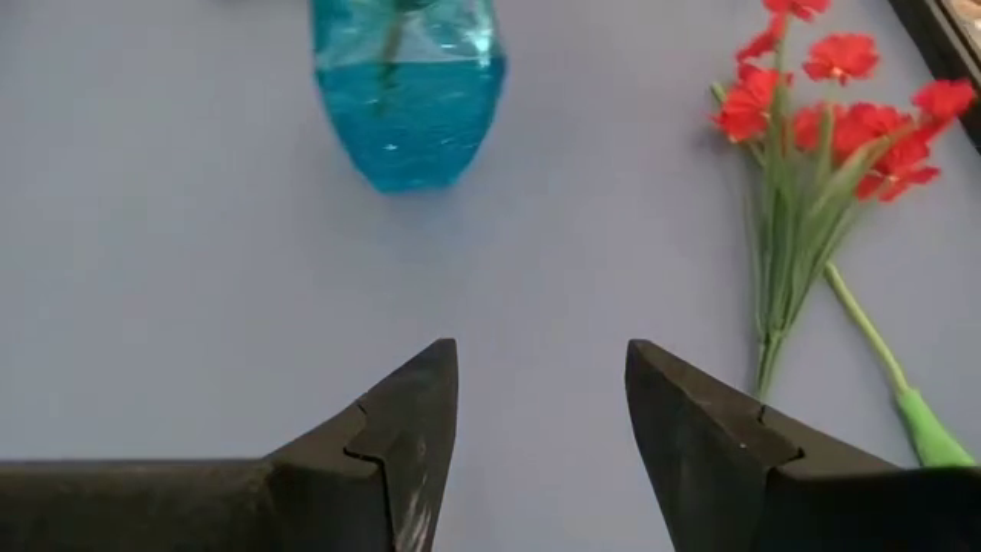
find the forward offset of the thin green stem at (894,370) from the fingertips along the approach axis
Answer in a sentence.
Along where the gripper points, the separation between its tips and the thin green stem at (894,370) is 11.5 cm.

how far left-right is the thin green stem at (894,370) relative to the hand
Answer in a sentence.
The lateral offset of the thin green stem at (894,370) from the gripper fingertips is 18.6 cm to the right.

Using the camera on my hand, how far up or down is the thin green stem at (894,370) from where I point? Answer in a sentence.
According to the wrist camera, the thin green stem at (894,370) sits relative to the claw's center line at 7.2 cm down.

